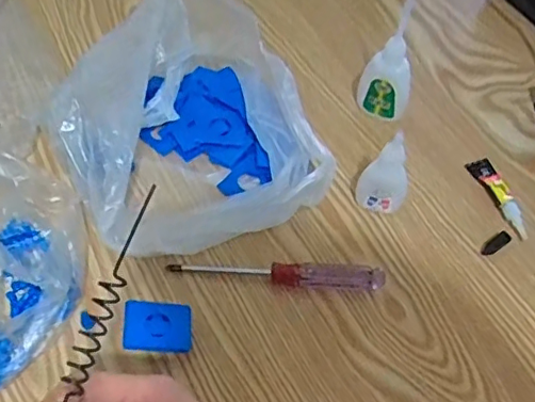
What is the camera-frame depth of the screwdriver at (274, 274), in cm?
43.3
